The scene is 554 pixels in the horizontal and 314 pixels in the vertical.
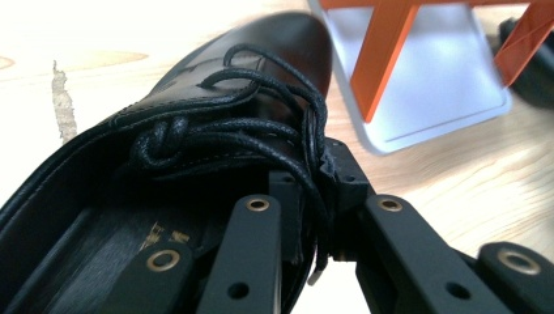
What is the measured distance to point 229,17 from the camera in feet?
0.727

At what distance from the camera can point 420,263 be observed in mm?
55

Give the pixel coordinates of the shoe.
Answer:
[261, 59]

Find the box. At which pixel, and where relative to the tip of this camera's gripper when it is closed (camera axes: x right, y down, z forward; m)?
(423, 72), offset (0.141, -0.089, 0.178)

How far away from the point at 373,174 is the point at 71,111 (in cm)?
22.3

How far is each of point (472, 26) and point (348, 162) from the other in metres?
0.373

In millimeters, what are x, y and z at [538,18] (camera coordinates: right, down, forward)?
(279, -147, 302)

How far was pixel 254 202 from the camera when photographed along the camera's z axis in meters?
0.076

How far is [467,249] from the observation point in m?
0.273

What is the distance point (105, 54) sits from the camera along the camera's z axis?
0.587 feet

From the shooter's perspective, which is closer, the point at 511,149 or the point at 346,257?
the point at 346,257

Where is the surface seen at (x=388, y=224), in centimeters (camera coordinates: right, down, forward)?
(2.7, 1.6, 6.8)

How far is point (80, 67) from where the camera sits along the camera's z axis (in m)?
0.172

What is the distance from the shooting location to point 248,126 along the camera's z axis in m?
0.093

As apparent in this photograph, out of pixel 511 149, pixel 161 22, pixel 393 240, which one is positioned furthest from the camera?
pixel 511 149

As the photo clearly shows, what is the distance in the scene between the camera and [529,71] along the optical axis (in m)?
0.346

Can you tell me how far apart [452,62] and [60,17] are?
1.173 feet

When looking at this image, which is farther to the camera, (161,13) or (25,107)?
(161,13)

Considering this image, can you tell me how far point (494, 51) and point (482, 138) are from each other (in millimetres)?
140
